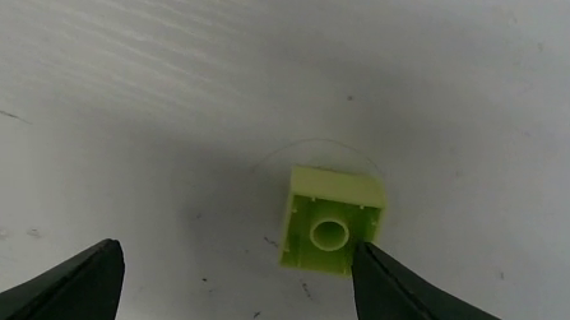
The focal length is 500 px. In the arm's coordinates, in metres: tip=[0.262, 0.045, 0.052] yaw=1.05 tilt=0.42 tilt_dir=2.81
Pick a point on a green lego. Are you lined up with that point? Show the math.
Green lego: pixel (336, 208)
Spot straight below the gripper: (250, 188)
Gap right in the picture ≈ 0.030 m
Gap up in the picture ≈ 0.004 m
Picture right, in the arm's axes = (cos(yaw), sin(yaw)) = (cos(1.05), sin(1.05)) = (0.498, 0.867)
Picture up, in the arm's axes = (-sin(yaw), cos(yaw)) = (-0.867, 0.498)
Move = gap right × picture right + gap up × picture up = 0.030 × (0.498, 0.867) + 0.004 × (-0.867, 0.498) = (0.011, 0.028) m
Goal = tip + move = (0.262, 0.045) + (0.011, 0.028) = (0.273, 0.073) m
Distance to move = √(0.011² + 0.028²) = 0.030 m
Lined up (within 0.02 m)? 0.030 ≥ 0.02, so no
